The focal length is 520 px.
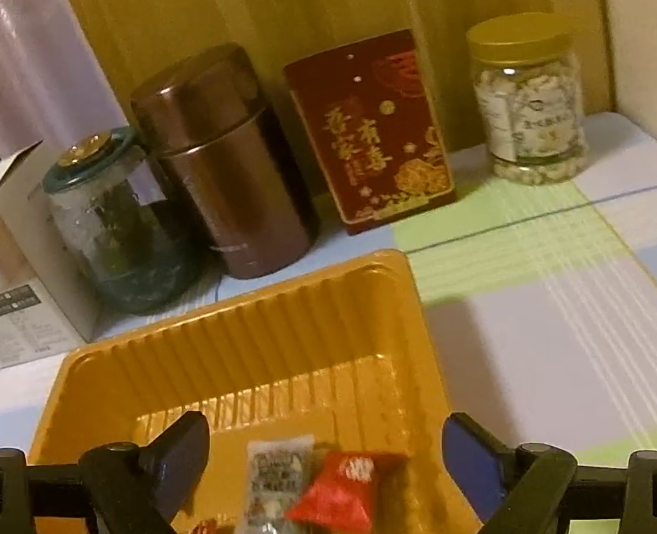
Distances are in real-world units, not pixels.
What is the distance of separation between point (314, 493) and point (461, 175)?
0.346 metres

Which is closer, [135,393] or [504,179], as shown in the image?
[135,393]

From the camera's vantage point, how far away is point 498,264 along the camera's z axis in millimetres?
386

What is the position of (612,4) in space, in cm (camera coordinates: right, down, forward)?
(28.8, -27.2, 43.0)

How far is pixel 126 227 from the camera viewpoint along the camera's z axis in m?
0.433

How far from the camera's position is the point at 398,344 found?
0.317 meters

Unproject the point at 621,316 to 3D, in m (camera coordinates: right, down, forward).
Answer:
(0.193, 0.030, 0.307)

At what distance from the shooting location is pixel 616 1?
41.9 centimetres

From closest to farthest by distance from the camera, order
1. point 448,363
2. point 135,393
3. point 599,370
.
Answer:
point 599,370
point 448,363
point 135,393

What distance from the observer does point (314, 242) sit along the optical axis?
486 mm

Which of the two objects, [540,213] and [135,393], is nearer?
[135,393]

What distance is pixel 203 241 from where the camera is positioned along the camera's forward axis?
478mm

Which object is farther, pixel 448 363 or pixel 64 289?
pixel 64 289

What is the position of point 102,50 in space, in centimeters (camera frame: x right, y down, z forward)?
(-21.5, -21.0, 43.8)

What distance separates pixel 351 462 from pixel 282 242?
0.790 ft

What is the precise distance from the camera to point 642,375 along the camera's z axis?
0.268m

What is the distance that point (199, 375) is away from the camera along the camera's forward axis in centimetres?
36.4

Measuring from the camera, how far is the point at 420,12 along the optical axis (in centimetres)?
44.6

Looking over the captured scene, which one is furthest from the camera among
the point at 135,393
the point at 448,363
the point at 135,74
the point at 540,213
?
the point at 135,74

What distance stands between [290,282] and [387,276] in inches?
2.57

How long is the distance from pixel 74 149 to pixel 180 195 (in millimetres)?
113

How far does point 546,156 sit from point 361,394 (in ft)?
0.864

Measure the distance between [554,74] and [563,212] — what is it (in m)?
0.117
